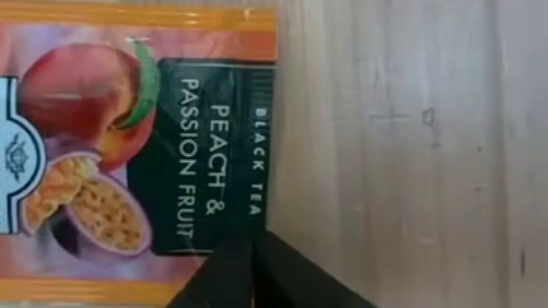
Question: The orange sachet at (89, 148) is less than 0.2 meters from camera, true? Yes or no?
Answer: Yes

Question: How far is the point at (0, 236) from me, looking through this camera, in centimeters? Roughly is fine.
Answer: 10 centimeters

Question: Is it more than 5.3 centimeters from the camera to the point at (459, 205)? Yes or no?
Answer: Yes

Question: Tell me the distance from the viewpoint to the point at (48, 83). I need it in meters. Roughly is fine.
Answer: 0.09 meters

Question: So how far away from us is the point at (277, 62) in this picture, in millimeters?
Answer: 101 millimeters

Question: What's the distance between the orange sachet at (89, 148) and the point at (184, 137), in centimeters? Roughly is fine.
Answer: 2 centimeters

